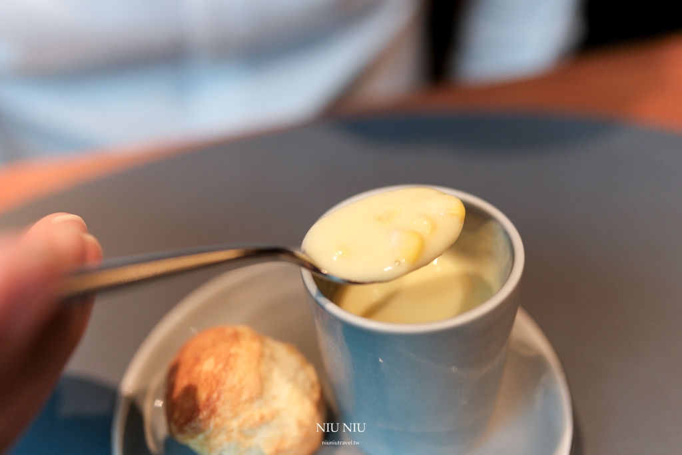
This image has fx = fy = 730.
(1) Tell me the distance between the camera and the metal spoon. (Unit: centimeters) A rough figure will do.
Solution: 22 centimetres.
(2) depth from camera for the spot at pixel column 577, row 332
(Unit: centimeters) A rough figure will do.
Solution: 34 centimetres.
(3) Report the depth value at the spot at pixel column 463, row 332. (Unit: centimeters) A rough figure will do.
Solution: 23 centimetres.
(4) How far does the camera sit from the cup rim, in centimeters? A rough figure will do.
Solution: 23 centimetres.
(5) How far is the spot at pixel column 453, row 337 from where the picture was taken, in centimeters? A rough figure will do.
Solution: 23 centimetres.
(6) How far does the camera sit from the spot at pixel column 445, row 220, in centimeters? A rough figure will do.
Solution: 26 centimetres.
